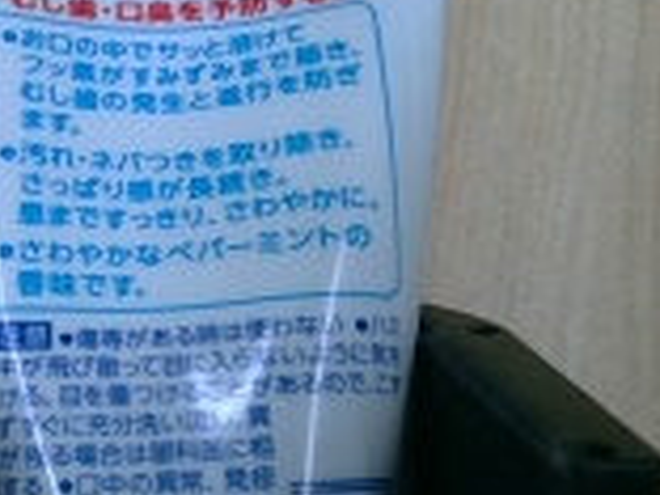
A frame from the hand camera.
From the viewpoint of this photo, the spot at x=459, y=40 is 0.116 meters away.
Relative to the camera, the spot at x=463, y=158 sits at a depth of 0.116 meters.
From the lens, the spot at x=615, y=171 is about 0.120 meters away.
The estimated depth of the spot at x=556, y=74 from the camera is 0.118 meters.
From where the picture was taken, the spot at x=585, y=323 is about 0.119 meters away.
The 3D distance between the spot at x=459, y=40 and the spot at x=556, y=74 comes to 0.012 meters.
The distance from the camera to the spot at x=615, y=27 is 0.120 meters.
